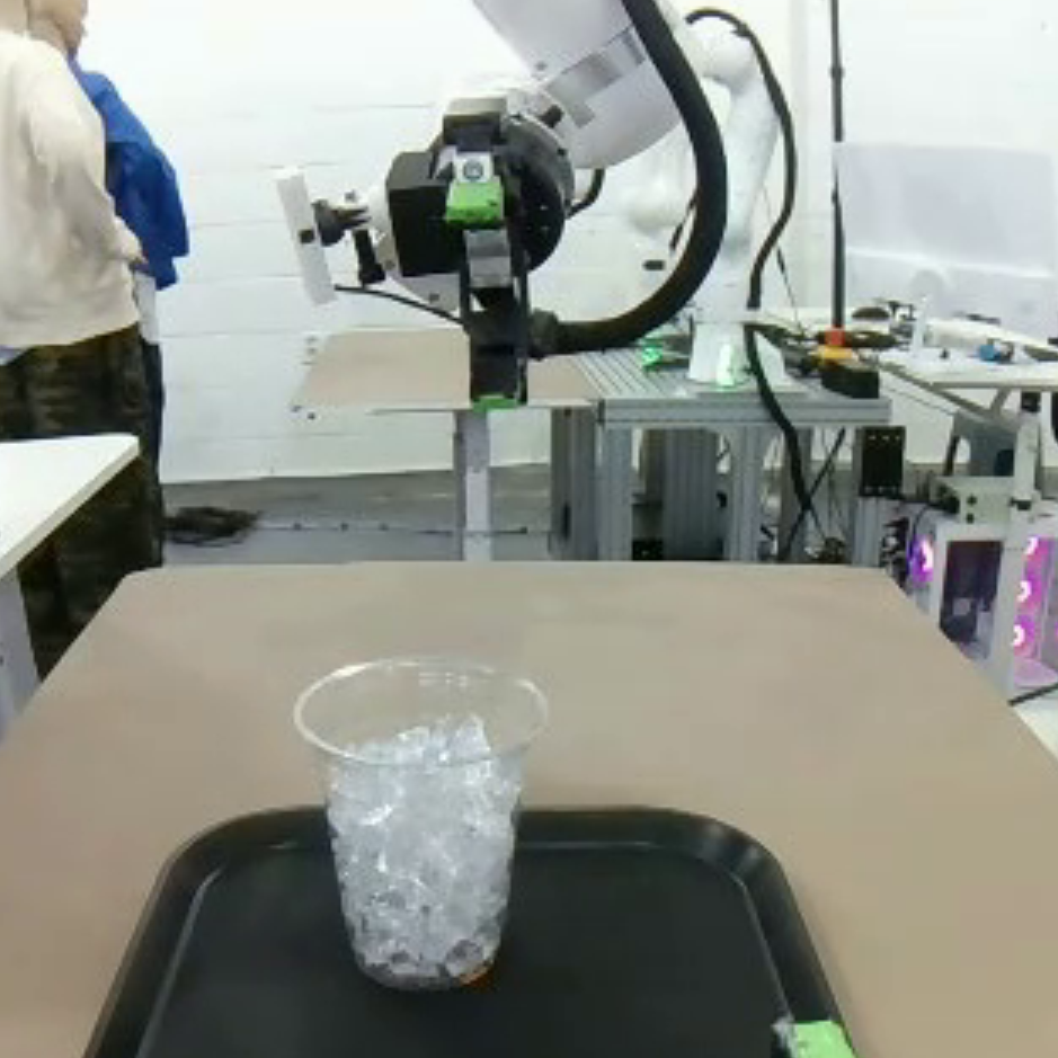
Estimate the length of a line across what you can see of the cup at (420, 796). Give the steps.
Physical size ≈ 12.6 cm
Opposite edges: (420, 660), (420, 988)
Apparent size = 988 - 660 = 328 px
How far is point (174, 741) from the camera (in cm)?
66.5
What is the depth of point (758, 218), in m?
2.371
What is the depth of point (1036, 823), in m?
0.560
